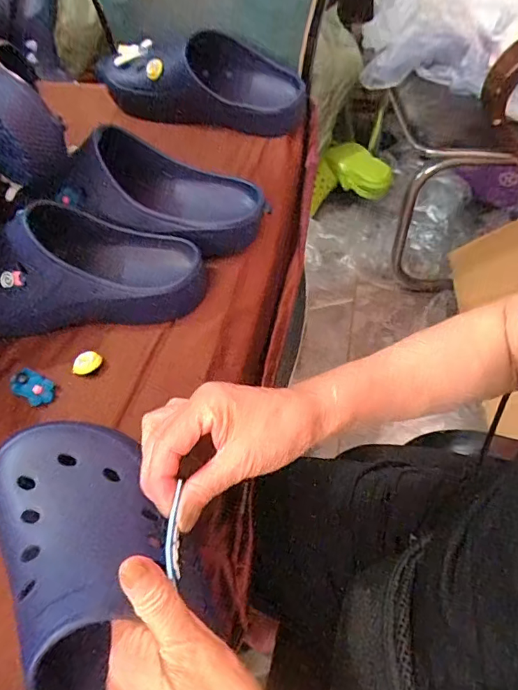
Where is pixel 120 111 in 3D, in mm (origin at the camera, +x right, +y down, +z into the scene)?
(-203, -341, 691)

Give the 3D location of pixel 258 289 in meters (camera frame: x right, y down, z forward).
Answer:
(0.000, -0.057, 0.490)

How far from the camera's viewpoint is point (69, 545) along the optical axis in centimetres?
26.1

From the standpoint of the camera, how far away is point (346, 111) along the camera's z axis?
1.57 m

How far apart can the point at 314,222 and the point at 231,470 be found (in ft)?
3.96

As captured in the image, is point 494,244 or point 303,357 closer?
point 494,244

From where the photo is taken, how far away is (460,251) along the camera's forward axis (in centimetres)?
104.5

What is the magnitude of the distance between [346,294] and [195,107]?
72.3 centimetres

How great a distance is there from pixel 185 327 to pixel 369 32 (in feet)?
3.16

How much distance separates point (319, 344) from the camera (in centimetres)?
117.6

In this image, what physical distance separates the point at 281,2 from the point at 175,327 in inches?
20.03

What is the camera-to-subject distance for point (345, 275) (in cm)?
128.9

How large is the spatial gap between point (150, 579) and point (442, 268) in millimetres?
1196

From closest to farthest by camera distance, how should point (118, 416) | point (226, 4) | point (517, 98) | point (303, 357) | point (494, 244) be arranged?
point (118, 416)
point (226, 4)
point (517, 98)
point (494, 244)
point (303, 357)

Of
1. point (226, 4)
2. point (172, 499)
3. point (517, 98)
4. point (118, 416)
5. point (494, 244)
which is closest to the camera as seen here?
point (172, 499)

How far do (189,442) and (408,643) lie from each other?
0.19 meters

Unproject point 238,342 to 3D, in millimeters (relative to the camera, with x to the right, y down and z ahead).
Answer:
(-20, -2, 446)

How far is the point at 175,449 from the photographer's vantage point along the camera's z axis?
0.28 meters

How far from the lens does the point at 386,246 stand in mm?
1334

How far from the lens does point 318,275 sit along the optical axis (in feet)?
4.33

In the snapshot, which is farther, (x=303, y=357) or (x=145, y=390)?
(x=303, y=357)

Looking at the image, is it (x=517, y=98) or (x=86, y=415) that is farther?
(x=517, y=98)

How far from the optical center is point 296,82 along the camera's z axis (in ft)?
2.02
